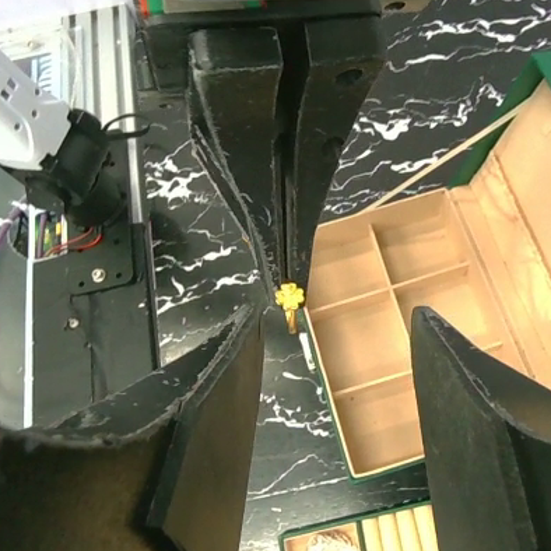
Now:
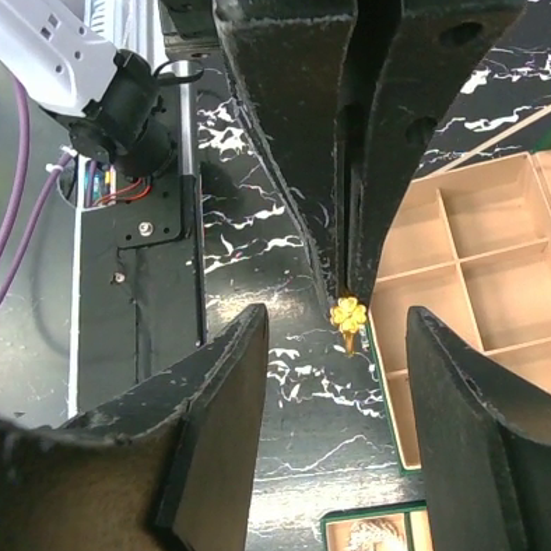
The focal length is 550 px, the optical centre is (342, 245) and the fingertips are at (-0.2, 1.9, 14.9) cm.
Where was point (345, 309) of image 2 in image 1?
[287, 292]
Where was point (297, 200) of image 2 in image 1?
[246, 204]
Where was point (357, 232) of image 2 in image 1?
[292, 229]
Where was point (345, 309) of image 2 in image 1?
[287, 292]
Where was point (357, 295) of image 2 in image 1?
[296, 282]
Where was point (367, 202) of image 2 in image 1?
[298, 204]
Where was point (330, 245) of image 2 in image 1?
[273, 240]
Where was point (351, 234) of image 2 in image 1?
[288, 230]
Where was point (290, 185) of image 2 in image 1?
[241, 191]
